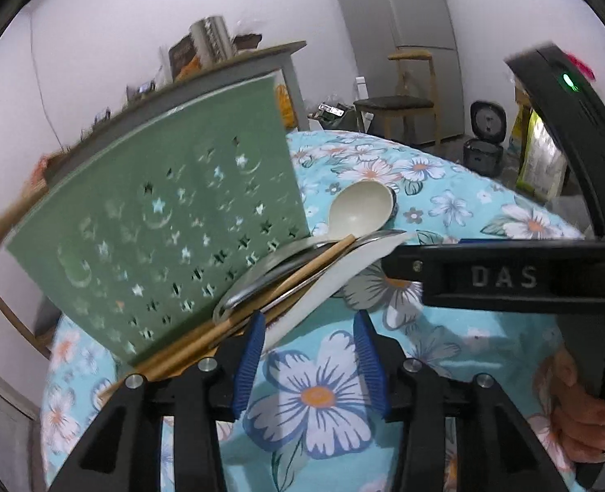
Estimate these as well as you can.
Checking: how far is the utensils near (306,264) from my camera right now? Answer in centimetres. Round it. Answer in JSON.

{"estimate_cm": 16}

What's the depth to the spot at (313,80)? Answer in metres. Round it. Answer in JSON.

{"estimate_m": 1.67}

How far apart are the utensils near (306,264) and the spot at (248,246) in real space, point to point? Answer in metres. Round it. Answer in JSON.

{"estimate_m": 0.04}

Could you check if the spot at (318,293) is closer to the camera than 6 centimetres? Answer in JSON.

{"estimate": false}

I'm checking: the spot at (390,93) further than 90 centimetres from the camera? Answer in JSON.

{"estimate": true}

